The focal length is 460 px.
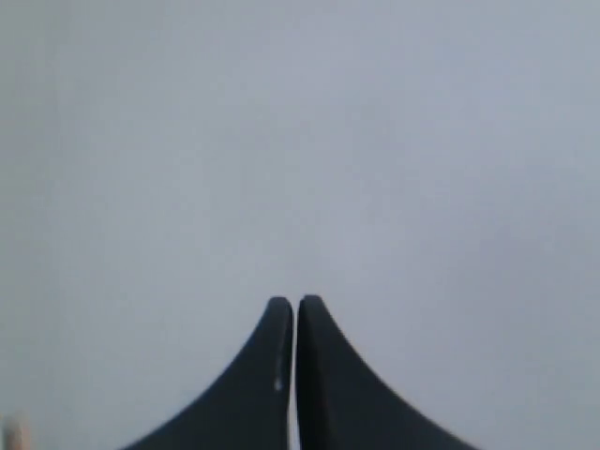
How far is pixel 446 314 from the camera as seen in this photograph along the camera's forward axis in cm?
65.4

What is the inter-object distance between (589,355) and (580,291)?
0.286ft

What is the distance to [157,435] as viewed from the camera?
2.37 inches

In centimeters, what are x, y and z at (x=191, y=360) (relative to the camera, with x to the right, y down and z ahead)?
(-15.8, 22.8, 68.6)

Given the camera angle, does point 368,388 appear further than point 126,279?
No

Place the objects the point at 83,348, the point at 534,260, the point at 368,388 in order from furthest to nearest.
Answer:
the point at 83,348 → the point at 534,260 → the point at 368,388

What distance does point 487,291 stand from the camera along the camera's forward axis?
651 mm

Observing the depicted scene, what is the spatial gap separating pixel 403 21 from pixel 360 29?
64mm

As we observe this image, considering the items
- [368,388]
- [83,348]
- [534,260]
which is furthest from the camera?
[83,348]

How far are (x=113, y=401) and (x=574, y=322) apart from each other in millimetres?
662

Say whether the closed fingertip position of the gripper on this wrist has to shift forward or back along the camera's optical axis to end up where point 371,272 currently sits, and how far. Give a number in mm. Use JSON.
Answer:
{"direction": "forward", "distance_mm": 551}

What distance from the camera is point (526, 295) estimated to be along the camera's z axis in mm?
644

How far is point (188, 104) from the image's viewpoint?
2.379ft

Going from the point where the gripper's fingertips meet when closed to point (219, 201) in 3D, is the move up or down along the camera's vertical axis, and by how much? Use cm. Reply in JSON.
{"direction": "up", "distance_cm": 4.0}

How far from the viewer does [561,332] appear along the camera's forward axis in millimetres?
637

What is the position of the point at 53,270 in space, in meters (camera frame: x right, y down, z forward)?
(-0.380, 0.100, 0.724)

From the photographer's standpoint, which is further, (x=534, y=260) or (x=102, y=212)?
(x=102, y=212)

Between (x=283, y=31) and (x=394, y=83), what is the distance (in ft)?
0.626

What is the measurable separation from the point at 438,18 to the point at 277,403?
71.4cm

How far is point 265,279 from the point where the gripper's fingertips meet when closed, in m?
0.575

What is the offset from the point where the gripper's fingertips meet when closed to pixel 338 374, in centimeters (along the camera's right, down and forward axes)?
(0.7, -0.3, -4.0)

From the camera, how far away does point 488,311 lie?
64.8 centimetres

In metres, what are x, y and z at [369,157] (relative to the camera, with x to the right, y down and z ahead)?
(0.105, -0.073, 0.683)

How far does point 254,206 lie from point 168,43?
296 mm

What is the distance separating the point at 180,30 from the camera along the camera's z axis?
737 millimetres

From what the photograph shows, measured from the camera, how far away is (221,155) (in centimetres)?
71.3
